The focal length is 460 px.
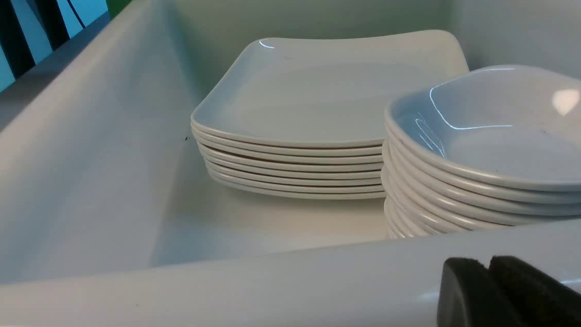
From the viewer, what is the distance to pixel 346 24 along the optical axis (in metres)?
0.568

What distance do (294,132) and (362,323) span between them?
0.250 m

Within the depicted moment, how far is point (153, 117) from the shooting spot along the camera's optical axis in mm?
445

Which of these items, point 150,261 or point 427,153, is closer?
point 427,153

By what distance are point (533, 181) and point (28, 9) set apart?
4.238 ft

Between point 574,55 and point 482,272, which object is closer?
point 482,272

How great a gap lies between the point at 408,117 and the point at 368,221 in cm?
13.0

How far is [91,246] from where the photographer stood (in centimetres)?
29.7

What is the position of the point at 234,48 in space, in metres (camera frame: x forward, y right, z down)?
(0.588, -0.070, -0.144)

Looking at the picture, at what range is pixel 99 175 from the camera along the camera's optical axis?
12.91 inches

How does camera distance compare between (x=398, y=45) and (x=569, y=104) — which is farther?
(x=398, y=45)

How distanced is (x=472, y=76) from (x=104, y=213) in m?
0.254

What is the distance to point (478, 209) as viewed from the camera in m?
0.196

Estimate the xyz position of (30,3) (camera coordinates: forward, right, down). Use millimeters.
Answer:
(1175, -643, -395)

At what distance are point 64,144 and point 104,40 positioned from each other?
0.154m

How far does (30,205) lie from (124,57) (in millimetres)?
204

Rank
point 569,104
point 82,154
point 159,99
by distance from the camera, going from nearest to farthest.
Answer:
point 569,104 → point 82,154 → point 159,99

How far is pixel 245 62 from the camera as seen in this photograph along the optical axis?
1.665 feet

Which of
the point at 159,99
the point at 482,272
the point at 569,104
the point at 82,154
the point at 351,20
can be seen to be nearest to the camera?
the point at 482,272

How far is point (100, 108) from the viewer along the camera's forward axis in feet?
1.154

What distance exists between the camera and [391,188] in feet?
0.752

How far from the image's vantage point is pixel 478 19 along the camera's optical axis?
0.496m

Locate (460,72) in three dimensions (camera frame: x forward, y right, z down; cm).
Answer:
(40.2, 14.7, -7.8)
